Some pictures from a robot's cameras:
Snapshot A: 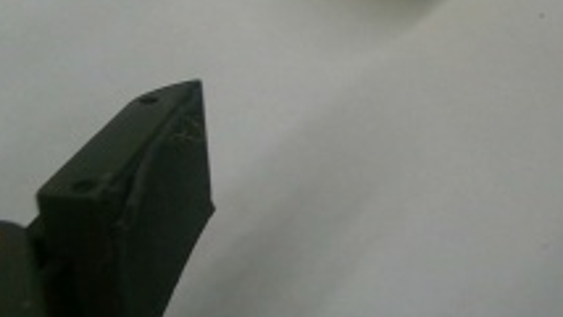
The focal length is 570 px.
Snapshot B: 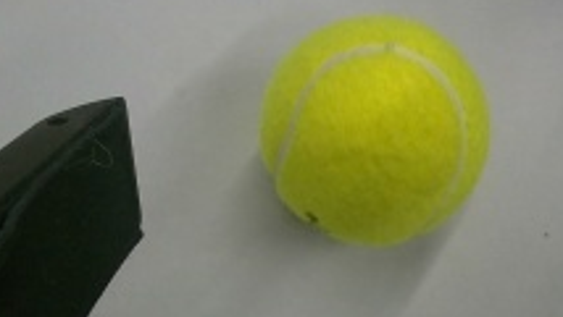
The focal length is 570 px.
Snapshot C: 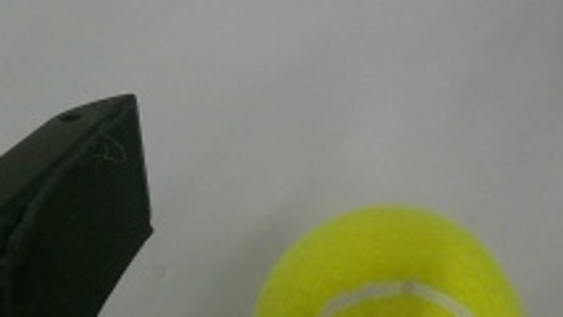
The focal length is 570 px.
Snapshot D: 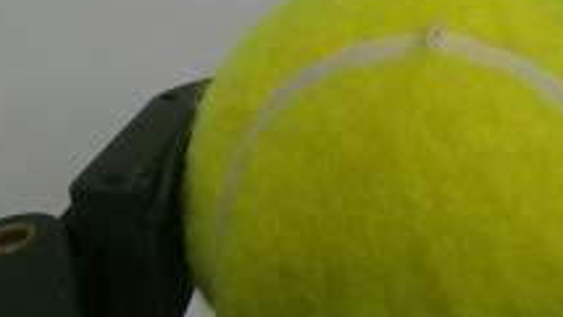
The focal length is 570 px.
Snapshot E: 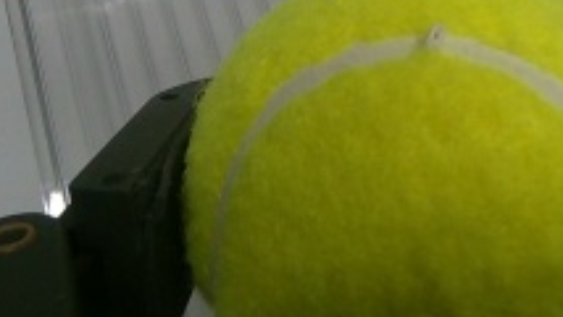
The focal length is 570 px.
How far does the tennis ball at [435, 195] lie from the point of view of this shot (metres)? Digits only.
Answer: 0.059
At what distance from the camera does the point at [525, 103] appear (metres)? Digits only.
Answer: 0.058
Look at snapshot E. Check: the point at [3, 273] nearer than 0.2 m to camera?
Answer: yep
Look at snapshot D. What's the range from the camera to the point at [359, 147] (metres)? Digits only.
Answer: 0.060
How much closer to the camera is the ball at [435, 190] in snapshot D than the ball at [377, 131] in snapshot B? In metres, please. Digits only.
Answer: 0.075
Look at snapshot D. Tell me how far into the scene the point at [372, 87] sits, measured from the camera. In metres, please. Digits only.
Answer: 0.061
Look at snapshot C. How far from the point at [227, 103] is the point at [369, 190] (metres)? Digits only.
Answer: 0.057
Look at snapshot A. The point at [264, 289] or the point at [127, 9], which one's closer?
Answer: point at [264, 289]
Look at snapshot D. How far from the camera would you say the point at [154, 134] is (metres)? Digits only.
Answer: 0.085
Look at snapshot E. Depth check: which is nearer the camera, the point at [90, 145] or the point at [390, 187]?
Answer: point at [390, 187]
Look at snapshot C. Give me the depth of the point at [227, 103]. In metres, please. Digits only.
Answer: 0.198
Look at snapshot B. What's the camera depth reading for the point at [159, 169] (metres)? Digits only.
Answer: 0.185
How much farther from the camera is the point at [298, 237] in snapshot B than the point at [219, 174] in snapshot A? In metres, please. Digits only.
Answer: 0.028
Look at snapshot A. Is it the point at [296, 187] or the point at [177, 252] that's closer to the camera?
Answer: point at [177, 252]
